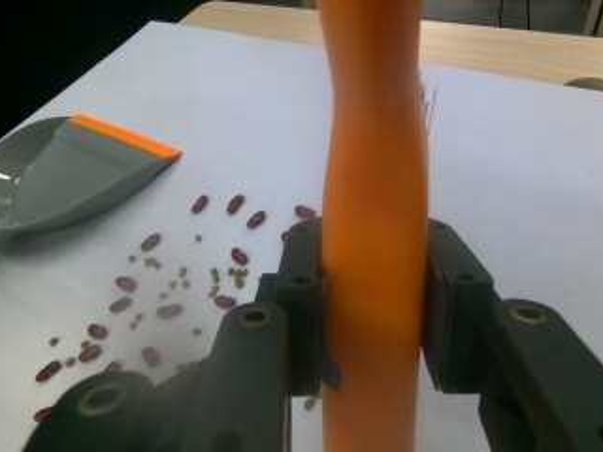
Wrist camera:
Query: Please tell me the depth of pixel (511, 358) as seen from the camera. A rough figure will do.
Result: roughly 6 centimeters
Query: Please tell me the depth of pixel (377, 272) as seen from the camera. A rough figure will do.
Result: roughly 8 centimeters
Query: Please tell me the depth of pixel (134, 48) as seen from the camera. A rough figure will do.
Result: roughly 54 centimeters
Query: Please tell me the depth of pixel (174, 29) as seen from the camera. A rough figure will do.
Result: roughly 55 centimeters
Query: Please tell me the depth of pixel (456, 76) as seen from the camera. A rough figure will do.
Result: roughly 34 centimeters
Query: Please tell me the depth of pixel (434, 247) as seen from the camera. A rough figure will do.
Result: roughly 9 centimeters
